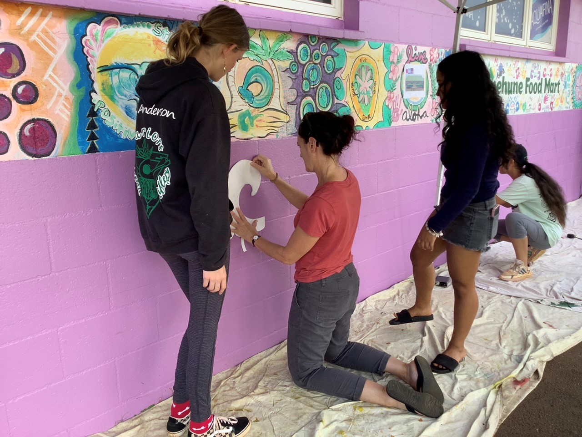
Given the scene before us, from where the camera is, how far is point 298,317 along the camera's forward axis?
1944 mm

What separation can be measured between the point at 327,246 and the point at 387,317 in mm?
1181

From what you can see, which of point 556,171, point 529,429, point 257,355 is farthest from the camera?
point 556,171

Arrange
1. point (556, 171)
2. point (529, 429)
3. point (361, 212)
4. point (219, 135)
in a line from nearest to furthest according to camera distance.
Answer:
point (219, 135) < point (529, 429) < point (361, 212) < point (556, 171)

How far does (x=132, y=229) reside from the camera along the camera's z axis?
1.76 m

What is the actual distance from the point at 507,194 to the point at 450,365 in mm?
1717

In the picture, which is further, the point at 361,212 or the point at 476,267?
the point at 361,212

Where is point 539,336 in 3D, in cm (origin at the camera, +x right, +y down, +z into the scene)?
(144, 68, 249)

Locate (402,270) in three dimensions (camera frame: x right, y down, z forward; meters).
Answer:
(0.85, 0.40, 3.31)

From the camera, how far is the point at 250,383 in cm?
216

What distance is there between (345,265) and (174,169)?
0.90 meters

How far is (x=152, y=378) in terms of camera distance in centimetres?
195

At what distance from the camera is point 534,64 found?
14.0 feet

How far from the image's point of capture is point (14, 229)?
1.48 m

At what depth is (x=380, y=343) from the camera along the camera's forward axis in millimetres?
2523

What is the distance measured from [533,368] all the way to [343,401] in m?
1.03

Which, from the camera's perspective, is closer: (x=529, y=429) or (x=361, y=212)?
(x=529, y=429)

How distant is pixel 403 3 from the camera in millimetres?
2812

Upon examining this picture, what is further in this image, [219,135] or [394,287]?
[394,287]

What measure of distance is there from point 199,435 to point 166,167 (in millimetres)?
1057

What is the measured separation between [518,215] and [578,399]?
1691 mm

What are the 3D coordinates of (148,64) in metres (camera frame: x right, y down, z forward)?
(-0.55, -0.59, 1.66)

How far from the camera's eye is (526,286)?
3.21 metres
